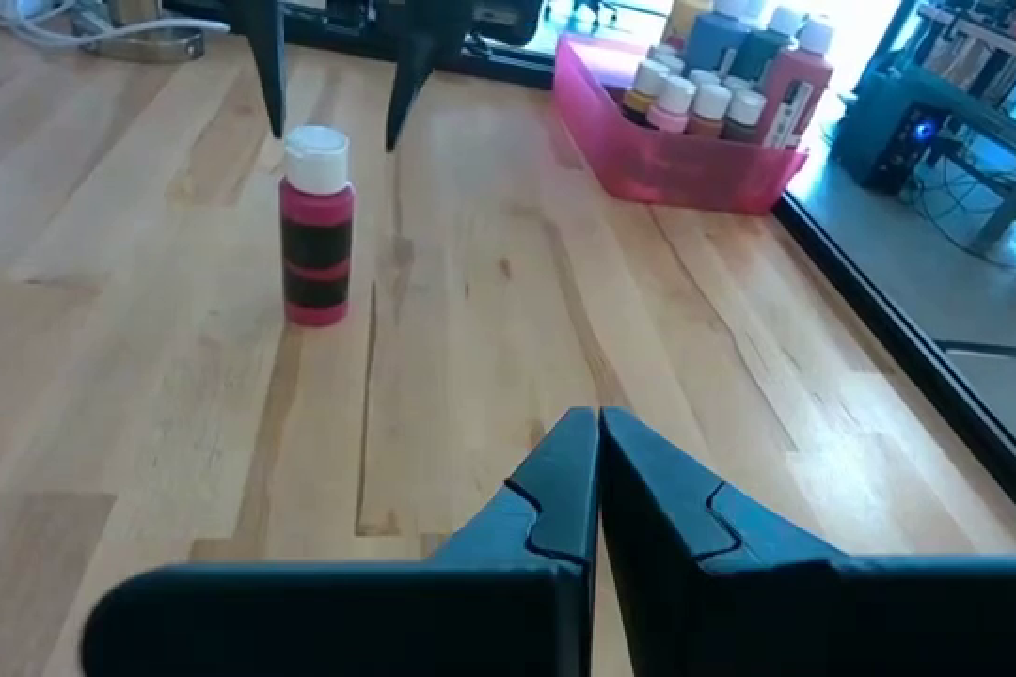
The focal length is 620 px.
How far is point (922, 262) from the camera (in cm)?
272.6
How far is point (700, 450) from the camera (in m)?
0.323
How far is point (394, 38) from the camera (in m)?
0.651
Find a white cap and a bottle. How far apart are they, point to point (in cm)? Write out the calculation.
White cap: at (315, 143), depth ≈ 26.9 cm
Bottle: at (315, 187), depth ≈ 27.4 cm
Offset in the image plane ≈ 1.8 cm
Depth offset = 27.4 − 26.9 = 0.5 cm
Straight-line distance = √(offset in the image plane² + depth offset²) = √(1.8² + 0.5²) = 1.9 cm
